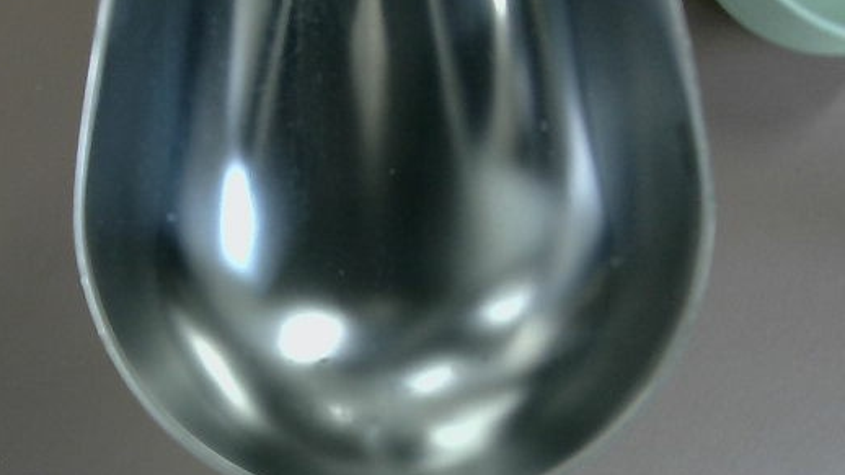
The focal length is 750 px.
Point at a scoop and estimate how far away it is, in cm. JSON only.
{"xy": [393, 229], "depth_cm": 13.1}
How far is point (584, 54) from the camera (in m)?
0.131
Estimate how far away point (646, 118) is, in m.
0.132
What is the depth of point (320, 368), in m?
0.129
